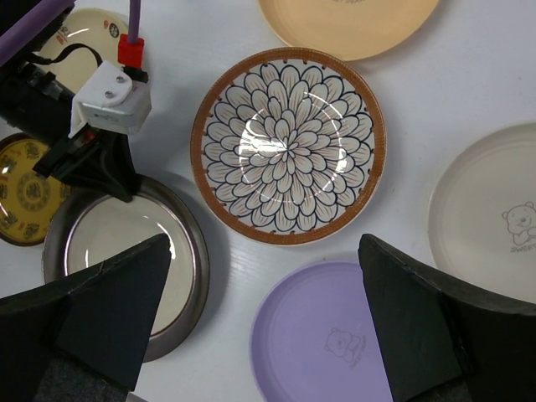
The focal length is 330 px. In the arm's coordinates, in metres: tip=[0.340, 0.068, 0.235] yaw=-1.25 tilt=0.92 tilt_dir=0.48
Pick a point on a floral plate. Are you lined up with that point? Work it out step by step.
Floral plate: at (288, 144)
Where the gripper would land if lowered vertically: (312, 222)
Offset right in the picture: about -0.027 m
Offset up in the picture: about 0.086 m
Picture right, in the arm's axes = (cos(yaw), sin(yaw)) = (cos(-1.25), sin(-1.25)) = (0.315, -0.949)
Picture up, in the arm's axes = (-sin(yaw), cos(yaw)) = (0.949, 0.315)
Move = offset right * picture right + offset up * picture up = -0.027 * (0.315, -0.949) + 0.086 * (0.949, 0.315) = (0.073, 0.053) m
Goal = tip + move = (0.340, 0.068) + (0.073, 0.053) = (0.413, 0.121) m
Distance to move = sqrt(0.073^2 + 0.053^2) = 0.090 m
Lined up (within 0.02 m)? 0.090 >= 0.02, so no
